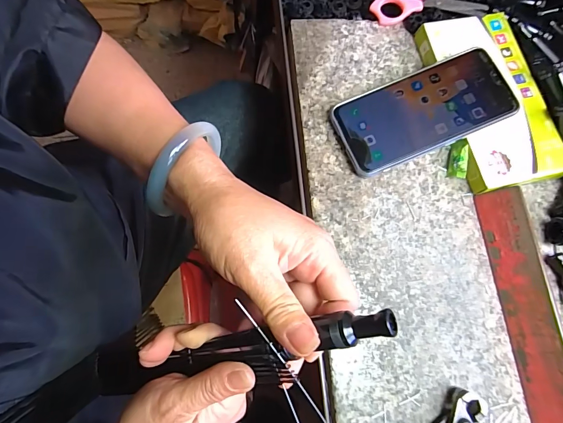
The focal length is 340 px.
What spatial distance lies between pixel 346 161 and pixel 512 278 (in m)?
0.17

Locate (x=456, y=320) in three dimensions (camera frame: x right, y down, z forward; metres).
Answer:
(0.148, 0.092, 0.290)

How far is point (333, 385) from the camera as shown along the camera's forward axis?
0.877 ft

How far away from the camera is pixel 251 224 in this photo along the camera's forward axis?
0.596 ft

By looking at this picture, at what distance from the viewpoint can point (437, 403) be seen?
27.1cm

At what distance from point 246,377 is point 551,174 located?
321 mm

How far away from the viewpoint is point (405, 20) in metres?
0.36

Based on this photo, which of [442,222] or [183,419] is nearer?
[183,419]

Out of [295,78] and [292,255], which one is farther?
[295,78]

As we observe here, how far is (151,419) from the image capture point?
0.20 metres

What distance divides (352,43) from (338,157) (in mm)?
129

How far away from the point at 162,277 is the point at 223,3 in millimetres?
970

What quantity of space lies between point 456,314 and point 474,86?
0.20 meters

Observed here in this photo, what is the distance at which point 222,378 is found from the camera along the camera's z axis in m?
0.20

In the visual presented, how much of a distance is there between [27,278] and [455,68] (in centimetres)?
37.8

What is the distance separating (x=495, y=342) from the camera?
288 mm

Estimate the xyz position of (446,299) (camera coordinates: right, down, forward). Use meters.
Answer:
(0.142, 0.076, 0.293)

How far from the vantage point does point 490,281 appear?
0.30 m

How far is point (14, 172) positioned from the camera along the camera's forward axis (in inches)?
8.48

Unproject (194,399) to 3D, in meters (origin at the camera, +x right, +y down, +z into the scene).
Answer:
(-0.051, 0.110, 0.200)

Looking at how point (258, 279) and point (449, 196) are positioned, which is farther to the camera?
point (449, 196)

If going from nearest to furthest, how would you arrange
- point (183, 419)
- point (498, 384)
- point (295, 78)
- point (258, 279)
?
point (258, 279) → point (183, 419) → point (498, 384) → point (295, 78)

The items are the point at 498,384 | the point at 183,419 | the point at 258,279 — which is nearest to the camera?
the point at 258,279
